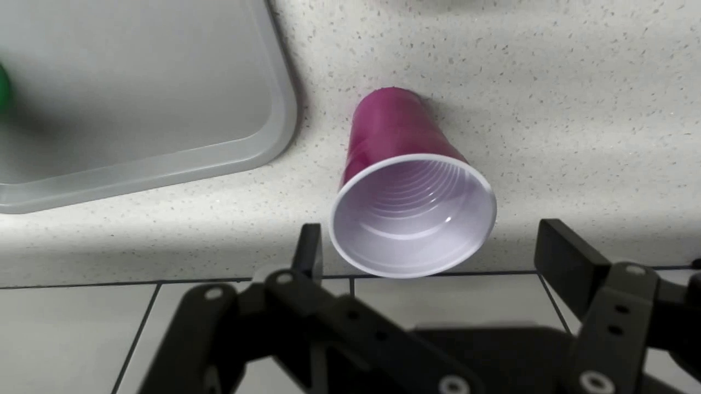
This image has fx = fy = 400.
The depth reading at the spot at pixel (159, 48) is 26.9 centimeters.
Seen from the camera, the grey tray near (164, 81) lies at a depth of 28.3 centimeters.
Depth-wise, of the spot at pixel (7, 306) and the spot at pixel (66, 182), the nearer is the spot at pixel (66, 182).
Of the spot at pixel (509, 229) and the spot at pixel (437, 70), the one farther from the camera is the spot at pixel (509, 229).
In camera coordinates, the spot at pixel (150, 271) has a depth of 41.2 centimeters.
